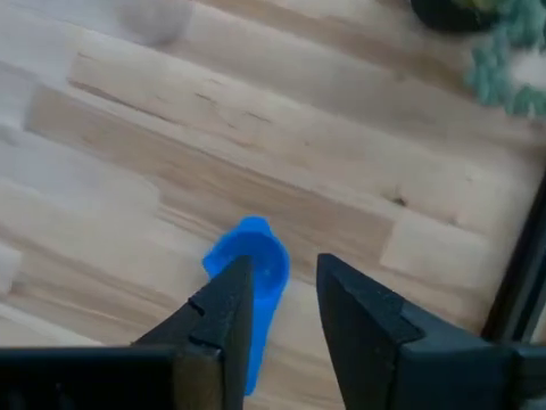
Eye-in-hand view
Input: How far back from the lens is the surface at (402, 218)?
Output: 27.4 centimetres.
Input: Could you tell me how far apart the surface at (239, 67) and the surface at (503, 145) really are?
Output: 19.9 centimetres.
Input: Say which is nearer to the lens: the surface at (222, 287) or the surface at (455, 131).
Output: The surface at (222, 287).
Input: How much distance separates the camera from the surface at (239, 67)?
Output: 27.0 centimetres.
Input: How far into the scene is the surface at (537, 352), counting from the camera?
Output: 3.6 centimetres.
